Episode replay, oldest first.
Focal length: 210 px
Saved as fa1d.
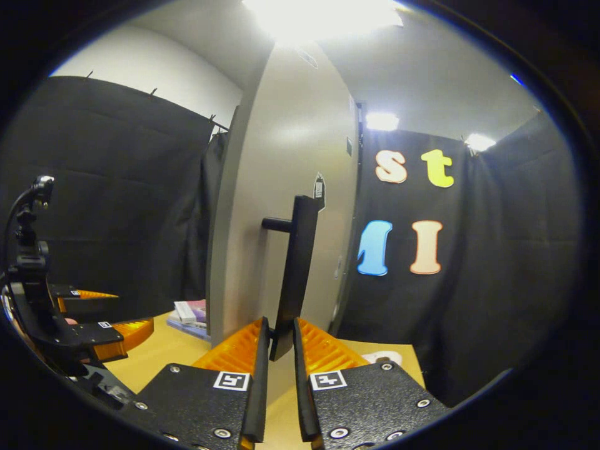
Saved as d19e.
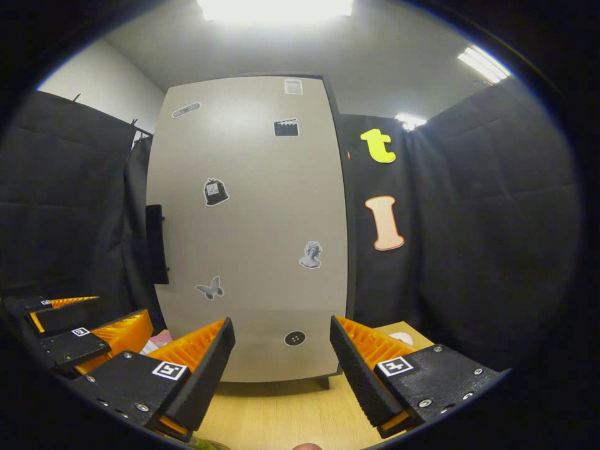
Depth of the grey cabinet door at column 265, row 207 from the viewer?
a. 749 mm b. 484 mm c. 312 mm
c
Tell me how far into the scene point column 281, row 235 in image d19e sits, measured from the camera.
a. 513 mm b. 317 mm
b
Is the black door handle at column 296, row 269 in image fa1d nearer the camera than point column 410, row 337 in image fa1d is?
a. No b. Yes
b
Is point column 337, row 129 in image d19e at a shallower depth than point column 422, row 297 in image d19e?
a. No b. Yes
b
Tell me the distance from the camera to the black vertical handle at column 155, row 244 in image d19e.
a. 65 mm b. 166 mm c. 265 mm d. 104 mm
c
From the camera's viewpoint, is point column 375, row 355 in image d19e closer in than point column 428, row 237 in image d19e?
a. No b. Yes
b
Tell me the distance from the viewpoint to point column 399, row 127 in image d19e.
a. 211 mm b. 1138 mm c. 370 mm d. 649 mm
b
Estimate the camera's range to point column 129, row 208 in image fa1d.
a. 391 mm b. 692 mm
b
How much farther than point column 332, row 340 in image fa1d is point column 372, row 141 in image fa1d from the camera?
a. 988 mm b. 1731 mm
a
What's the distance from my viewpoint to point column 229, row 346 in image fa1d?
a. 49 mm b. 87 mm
b
